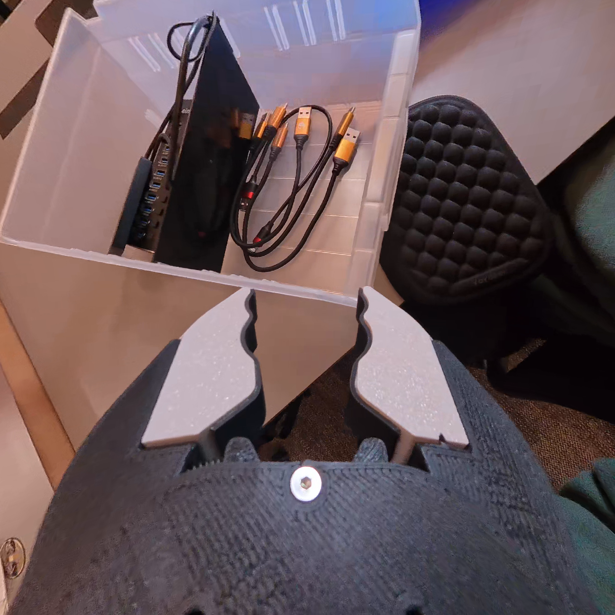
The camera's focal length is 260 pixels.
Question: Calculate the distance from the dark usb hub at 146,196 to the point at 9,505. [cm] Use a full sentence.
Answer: The segment joining the dark usb hub at 146,196 and the point at 9,505 has a length of 34 cm.

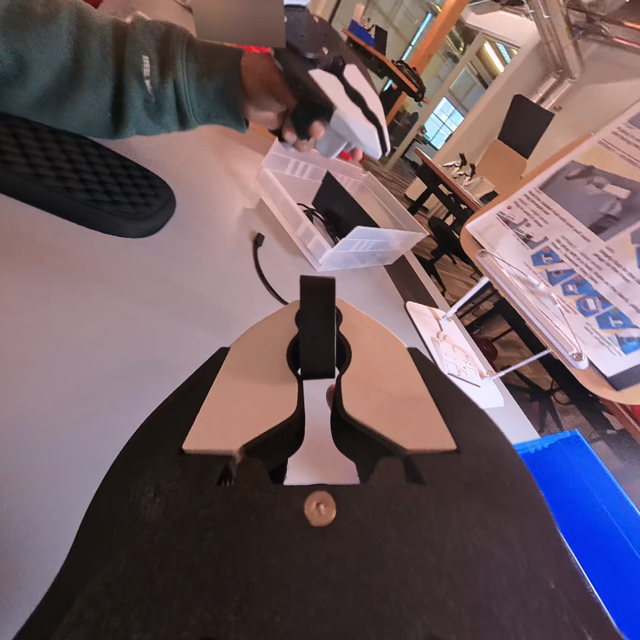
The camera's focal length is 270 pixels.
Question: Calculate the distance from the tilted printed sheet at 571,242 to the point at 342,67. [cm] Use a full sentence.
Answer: The segment joining the tilted printed sheet at 571,242 and the point at 342,67 has a length of 38 cm.

